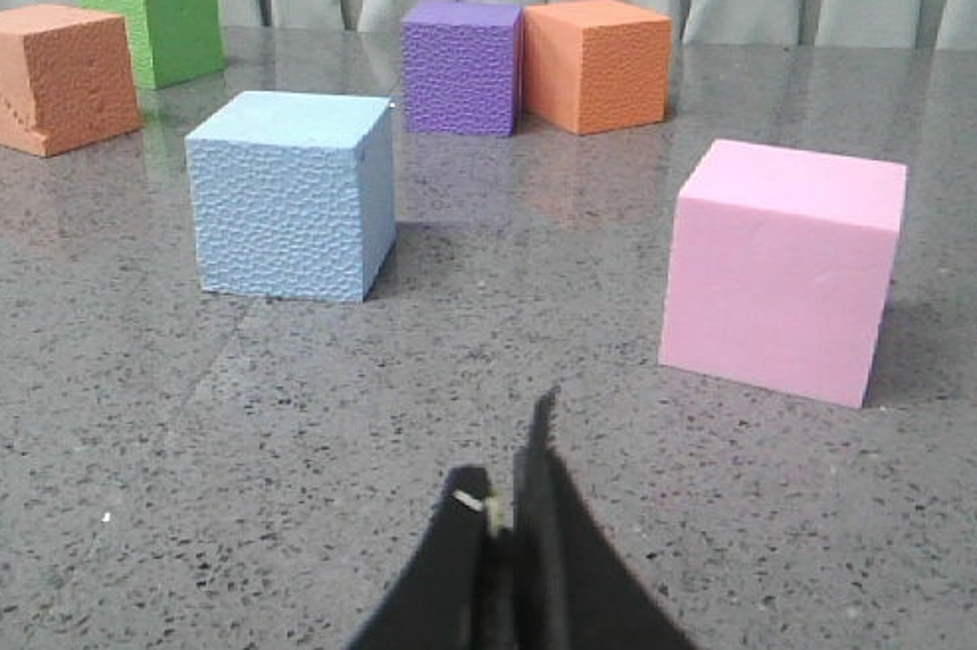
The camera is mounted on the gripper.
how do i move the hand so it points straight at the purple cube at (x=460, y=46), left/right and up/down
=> 0.022 meters to the left / 0.001 meters up
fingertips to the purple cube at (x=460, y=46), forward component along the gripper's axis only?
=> about 0.424 meters
